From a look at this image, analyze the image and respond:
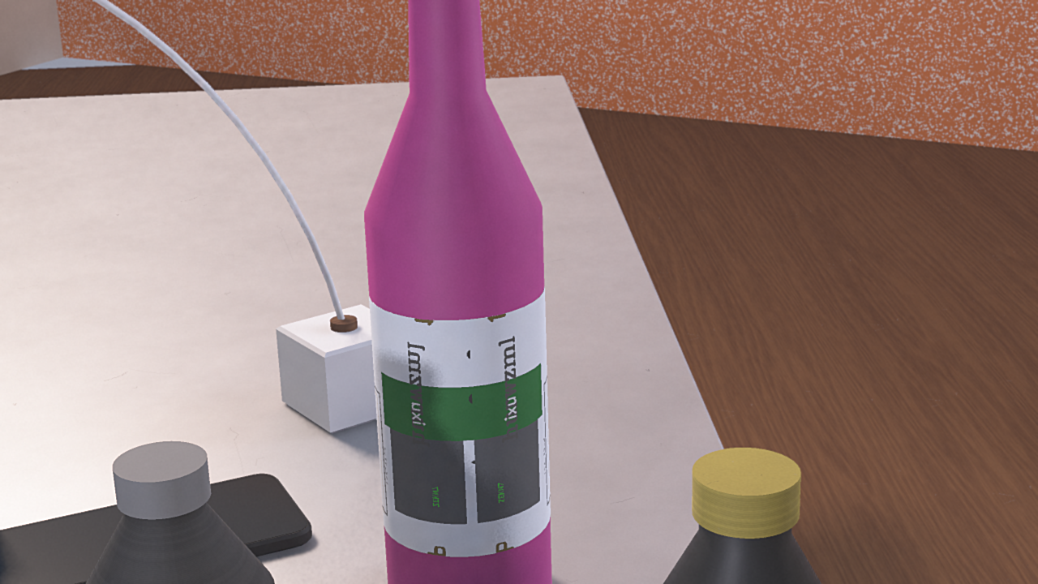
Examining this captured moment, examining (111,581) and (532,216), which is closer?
(111,581)

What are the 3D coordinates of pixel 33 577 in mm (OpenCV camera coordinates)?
(-228, 134, 772)

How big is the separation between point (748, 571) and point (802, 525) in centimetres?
165.0

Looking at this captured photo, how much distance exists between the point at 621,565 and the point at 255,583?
0.282 m

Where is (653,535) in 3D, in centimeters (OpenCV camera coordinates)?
(6.6, 12.0, 80.9)

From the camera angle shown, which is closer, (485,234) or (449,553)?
(485,234)

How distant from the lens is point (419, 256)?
2.194 ft

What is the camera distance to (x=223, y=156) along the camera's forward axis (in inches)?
59.27

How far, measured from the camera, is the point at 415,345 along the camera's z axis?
684 millimetres

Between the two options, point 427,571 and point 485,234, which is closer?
point 485,234

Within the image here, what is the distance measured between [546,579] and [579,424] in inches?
7.79

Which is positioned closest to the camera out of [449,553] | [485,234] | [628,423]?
[485,234]

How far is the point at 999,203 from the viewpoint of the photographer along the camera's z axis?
329.0 centimetres

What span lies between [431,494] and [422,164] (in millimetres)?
144

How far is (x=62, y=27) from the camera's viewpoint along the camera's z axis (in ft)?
16.063

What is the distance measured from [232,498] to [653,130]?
3.148 m

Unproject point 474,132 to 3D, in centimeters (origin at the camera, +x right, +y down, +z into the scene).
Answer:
(-1.8, -6.5, 66.9)

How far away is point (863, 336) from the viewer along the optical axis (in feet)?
8.689

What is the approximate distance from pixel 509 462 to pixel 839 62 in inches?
127.32

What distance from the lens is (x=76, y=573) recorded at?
774 millimetres

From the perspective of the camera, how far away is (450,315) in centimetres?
67.5

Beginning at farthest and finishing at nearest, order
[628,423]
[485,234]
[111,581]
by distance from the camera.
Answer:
[628,423], [485,234], [111,581]

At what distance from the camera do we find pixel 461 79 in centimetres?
66.6
